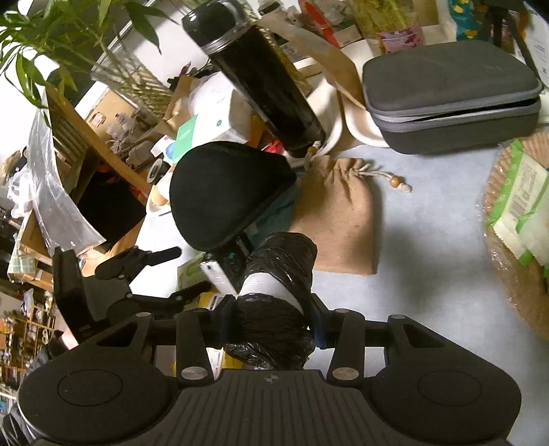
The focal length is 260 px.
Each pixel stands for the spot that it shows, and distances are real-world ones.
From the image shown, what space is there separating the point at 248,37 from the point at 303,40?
0.081 meters

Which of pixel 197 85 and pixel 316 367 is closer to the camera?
pixel 316 367

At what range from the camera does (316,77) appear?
0.413 meters

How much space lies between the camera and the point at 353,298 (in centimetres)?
23.2

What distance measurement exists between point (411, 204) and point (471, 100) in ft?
0.414

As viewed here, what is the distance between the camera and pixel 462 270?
18.2 centimetres

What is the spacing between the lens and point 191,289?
29.8cm

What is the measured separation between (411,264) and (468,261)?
5.8cm

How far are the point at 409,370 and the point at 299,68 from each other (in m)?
0.538

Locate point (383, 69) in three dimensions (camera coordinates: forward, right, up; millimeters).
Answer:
(229, 129, 194)

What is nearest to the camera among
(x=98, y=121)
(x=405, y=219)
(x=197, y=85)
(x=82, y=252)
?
(x=405, y=219)

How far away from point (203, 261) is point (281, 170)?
12.0 cm

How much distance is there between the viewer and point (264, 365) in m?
0.107

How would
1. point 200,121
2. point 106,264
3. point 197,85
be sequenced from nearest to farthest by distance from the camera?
1. point 106,264
2. point 200,121
3. point 197,85

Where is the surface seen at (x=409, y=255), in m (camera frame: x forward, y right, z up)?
(0.218, 0.130, -0.016)

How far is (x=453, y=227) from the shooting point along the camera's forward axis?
0.658 feet

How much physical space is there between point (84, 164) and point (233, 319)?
2.607ft

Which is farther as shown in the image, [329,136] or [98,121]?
[98,121]

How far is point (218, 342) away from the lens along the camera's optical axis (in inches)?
3.60

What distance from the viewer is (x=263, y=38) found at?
8.17 inches

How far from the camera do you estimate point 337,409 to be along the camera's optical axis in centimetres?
4.4

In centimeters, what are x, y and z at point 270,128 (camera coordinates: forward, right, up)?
(31.7, -0.2, 14.3)

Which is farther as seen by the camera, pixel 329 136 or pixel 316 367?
pixel 329 136
